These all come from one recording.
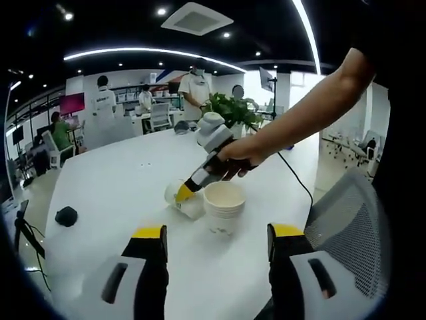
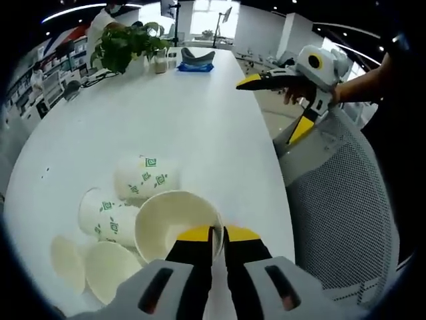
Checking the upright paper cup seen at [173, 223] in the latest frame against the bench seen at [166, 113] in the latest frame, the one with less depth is the upright paper cup.
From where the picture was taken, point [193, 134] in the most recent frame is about 30.7 centimeters away.
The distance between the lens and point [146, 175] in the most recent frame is 16.2 centimeters.
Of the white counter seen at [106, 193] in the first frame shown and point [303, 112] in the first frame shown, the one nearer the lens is point [303, 112] in the first frame shown.
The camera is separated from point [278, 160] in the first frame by 62.8 centimeters.
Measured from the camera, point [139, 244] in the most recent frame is 9.2 centimeters away.
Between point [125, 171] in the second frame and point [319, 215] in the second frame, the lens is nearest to point [125, 171] in the second frame.
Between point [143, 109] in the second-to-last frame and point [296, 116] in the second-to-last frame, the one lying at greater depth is point [143, 109] in the second-to-last frame.
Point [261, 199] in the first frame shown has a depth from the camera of 38.0 centimeters.
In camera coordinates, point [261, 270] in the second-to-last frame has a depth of 18.7 centimeters.
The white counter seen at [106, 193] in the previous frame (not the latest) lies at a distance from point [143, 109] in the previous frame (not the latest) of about 391.9 centimeters.
